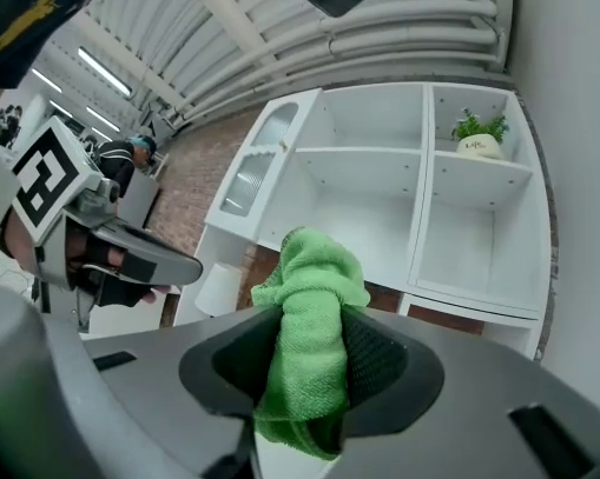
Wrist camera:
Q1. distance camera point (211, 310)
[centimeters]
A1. about 61.4 centimeters

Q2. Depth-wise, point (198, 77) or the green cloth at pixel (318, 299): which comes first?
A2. the green cloth at pixel (318, 299)

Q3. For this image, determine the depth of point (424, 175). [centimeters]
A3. about 32.4 centimeters

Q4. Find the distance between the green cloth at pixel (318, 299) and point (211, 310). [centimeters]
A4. about 65.8 centimeters

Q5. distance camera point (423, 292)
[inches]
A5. about 11.0 inches

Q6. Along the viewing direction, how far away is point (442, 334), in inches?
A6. about 2.4 inches

